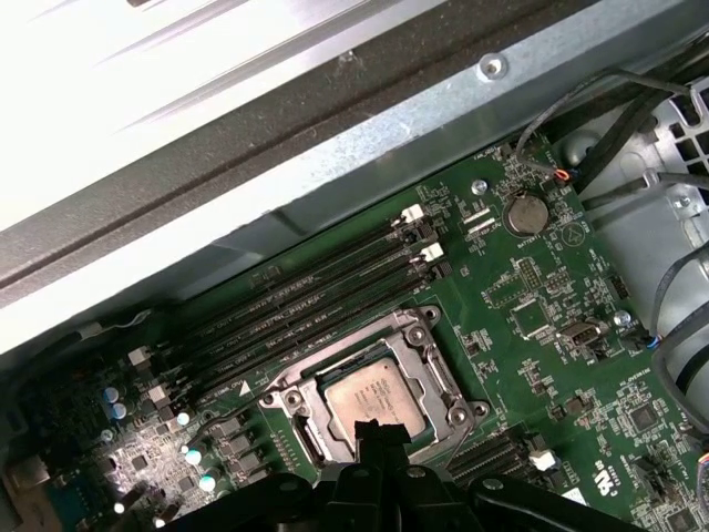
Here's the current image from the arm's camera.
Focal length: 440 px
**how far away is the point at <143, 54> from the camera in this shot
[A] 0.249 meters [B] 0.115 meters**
[A]

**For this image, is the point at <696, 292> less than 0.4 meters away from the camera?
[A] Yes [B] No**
[A]

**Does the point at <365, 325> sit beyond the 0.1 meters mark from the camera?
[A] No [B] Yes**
[B]

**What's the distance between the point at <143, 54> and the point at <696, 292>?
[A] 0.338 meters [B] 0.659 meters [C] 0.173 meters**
[A]

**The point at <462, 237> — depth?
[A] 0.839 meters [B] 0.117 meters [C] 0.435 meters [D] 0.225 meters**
[D]

